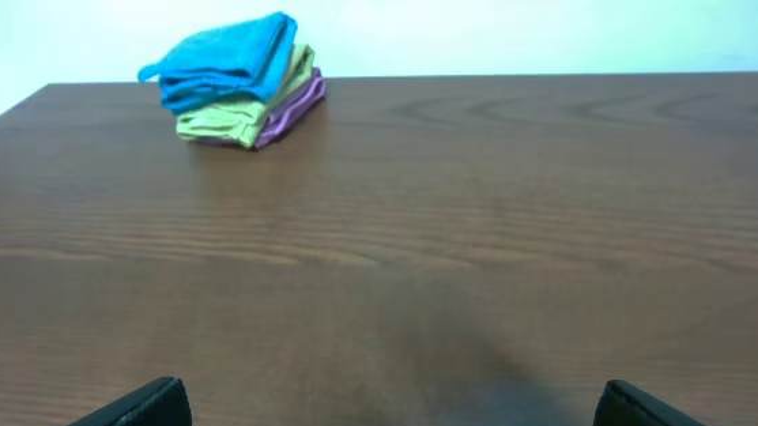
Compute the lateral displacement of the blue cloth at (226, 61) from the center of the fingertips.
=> For the blue cloth at (226, 61): 0.15 m left.
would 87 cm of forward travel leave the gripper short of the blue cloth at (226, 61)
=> Nope.
